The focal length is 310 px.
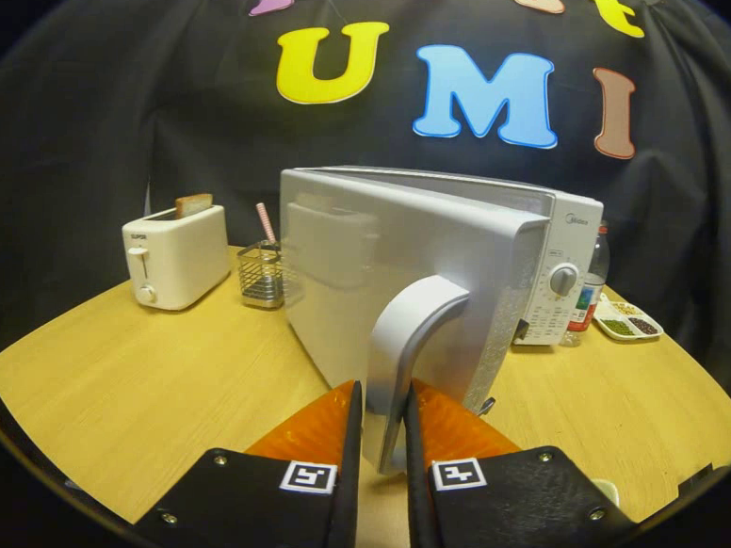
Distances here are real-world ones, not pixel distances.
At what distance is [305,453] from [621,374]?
46.4cm

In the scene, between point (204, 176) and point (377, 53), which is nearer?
point (377, 53)

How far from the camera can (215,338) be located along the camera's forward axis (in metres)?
0.401

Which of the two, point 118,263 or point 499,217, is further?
point 118,263

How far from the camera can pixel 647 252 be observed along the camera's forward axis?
1.844ft

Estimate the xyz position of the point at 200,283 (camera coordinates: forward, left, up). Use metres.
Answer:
(0.496, 0.295, -0.023)

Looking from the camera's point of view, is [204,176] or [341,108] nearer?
[341,108]

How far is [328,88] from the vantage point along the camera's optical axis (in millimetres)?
645

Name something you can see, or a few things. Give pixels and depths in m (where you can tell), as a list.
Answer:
- compartmented food tray (626, 324): 0.420 m
- pale wooden bench (129, 381)
- silver-white microwave (562, 259): 0.319 m
- bottle (592, 286): 0.350 m

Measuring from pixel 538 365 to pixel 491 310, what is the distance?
0.331 meters

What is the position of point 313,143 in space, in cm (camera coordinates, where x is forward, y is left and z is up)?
(70.6, 13.6, 37.4)

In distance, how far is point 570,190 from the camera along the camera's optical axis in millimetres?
600

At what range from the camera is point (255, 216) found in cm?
80.1

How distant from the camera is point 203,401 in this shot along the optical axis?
28.7 cm

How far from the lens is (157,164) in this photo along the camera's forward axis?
2.608 ft

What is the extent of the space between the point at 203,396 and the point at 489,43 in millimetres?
978

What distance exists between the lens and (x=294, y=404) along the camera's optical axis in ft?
0.989

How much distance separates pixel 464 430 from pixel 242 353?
35.0 cm
